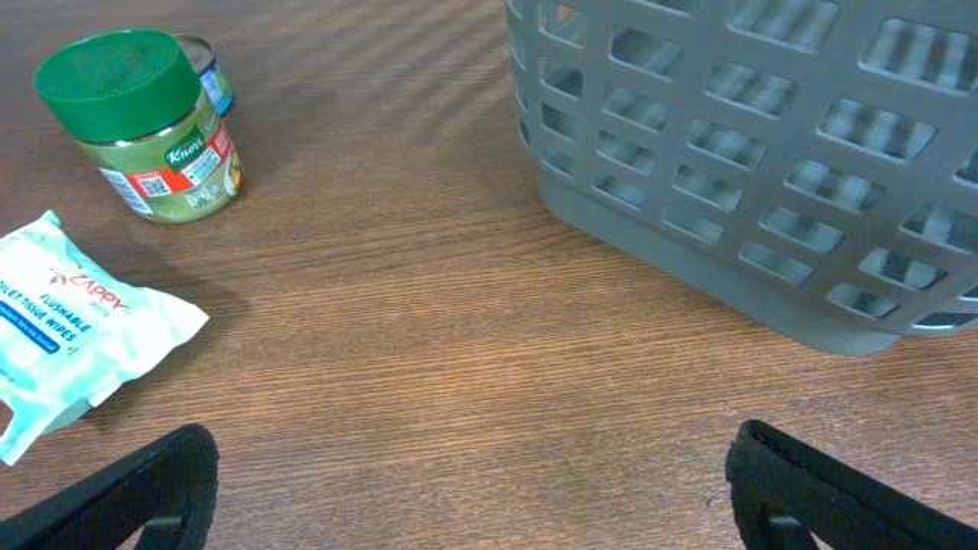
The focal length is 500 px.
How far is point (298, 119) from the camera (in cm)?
34.7
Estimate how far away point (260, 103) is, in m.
0.361
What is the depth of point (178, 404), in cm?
22.2
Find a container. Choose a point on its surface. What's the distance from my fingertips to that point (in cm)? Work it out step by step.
Where the fingertips would meet: pixel (485, 450), depth: about 9.5 cm
Container: pixel (116, 84), depth: about 23.1 cm
Forward = object depth - fingertip depth = 23.1 - 9.5 = 13.6 cm
Right of the fingertips: about -17.5 cm
Down from the fingertips: about -12.3 cm
Total distance = sqrt(forward^2 + right^2 + down^2) = sqrt(13.6^2 + (-17.5)^2 + (-12.3)^2) = 25.3 cm
